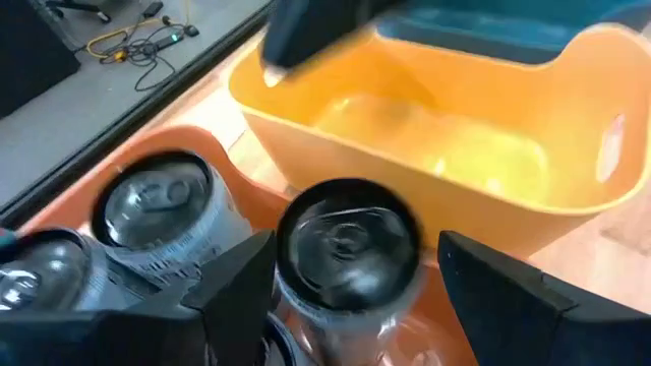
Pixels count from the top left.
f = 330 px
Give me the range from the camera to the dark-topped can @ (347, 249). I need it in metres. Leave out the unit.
0.118

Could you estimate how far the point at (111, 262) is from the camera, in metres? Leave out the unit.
0.132

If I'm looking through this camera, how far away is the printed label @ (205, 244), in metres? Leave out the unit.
0.141

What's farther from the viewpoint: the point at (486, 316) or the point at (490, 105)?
point at (490, 105)

